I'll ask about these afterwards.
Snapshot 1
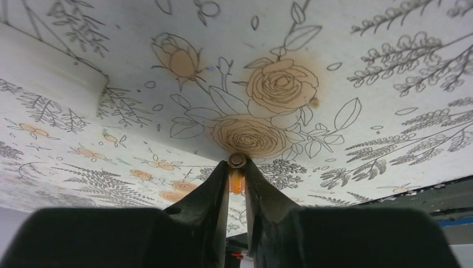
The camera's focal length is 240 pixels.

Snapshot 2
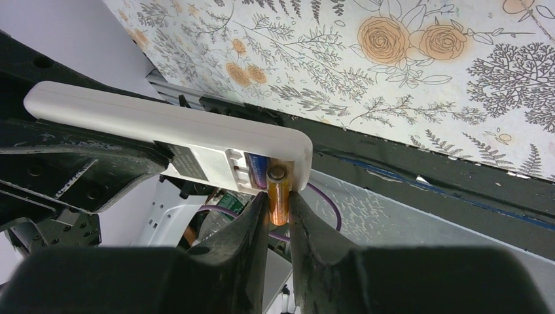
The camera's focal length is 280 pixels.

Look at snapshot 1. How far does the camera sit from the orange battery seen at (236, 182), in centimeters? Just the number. 15.1
